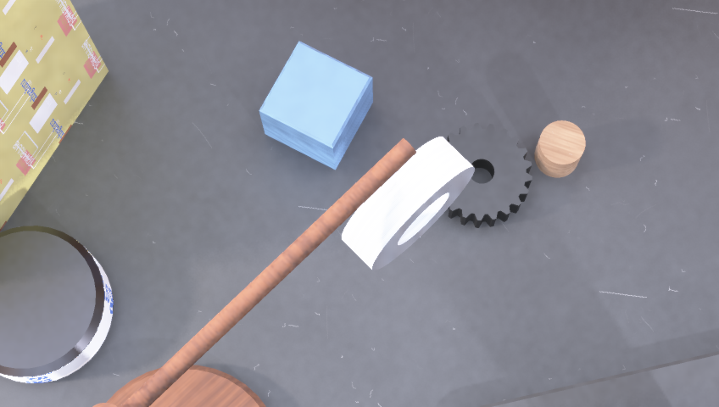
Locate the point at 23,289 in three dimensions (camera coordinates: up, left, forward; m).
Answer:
(-0.047, 0.185, 0.790)

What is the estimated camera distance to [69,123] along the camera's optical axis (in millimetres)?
843

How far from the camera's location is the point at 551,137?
32.05 inches

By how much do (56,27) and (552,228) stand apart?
0.301 meters

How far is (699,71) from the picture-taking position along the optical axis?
0.852m

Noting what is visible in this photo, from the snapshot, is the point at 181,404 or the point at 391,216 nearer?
the point at 391,216

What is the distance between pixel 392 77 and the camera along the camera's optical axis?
0.854 metres

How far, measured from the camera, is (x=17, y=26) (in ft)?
2.325

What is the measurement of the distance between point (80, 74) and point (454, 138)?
217mm

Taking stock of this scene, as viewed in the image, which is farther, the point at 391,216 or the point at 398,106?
the point at 398,106

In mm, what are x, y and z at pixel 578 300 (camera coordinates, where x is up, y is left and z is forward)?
(-55, -125, 819)

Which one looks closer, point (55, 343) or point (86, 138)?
point (55, 343)

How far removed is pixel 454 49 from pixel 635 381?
22.3 centimetres

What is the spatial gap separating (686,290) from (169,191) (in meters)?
0.304

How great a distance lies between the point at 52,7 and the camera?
0.734 m

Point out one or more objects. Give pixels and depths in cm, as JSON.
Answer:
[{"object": "block", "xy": [317, 104], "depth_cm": 80.1}]

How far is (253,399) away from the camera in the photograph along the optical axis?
2.604 feet

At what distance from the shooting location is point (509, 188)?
2.680ft
